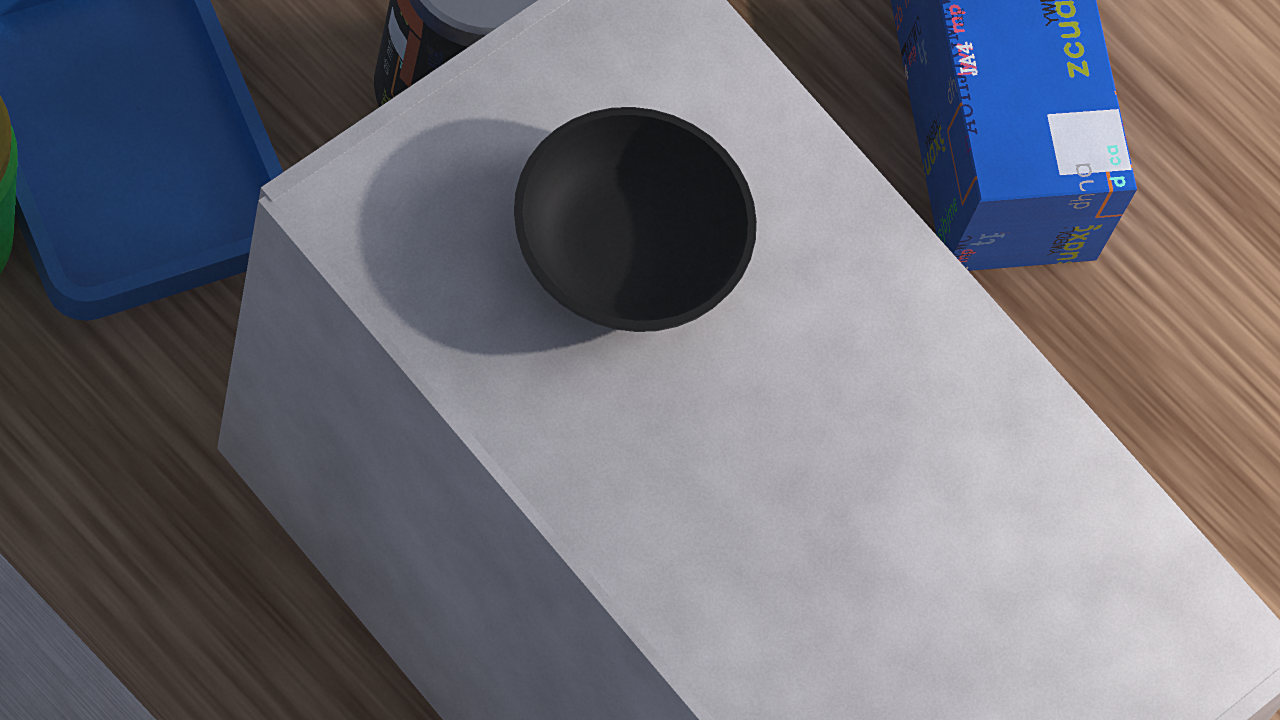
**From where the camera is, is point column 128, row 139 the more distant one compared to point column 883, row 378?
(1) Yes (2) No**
1

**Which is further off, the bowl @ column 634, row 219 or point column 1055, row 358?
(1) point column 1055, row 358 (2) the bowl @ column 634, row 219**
1

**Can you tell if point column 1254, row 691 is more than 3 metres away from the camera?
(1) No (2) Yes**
1

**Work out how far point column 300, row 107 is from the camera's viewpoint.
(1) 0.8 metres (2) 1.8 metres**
2

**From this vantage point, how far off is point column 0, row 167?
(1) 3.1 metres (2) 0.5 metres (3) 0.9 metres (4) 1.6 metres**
4

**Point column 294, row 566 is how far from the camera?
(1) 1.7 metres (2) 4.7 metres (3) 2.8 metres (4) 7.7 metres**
1

